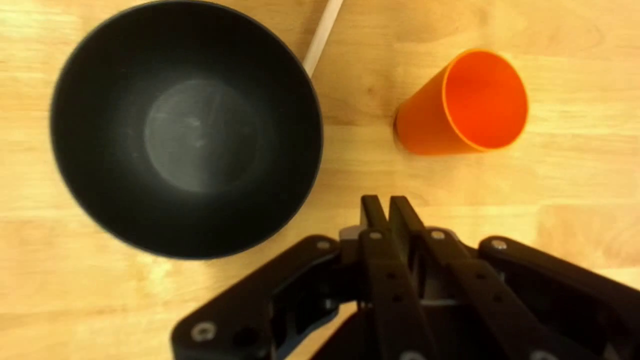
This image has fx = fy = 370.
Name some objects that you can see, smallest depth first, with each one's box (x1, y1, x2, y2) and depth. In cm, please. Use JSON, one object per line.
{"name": "orange cup", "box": [395, 50, 528, 155], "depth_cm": 29.6}
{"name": "black bowl", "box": [50, 0, 322, 258], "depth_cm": 30.2}
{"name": "wooden stick", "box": [303, 0, 344, 78], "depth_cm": 30.7}

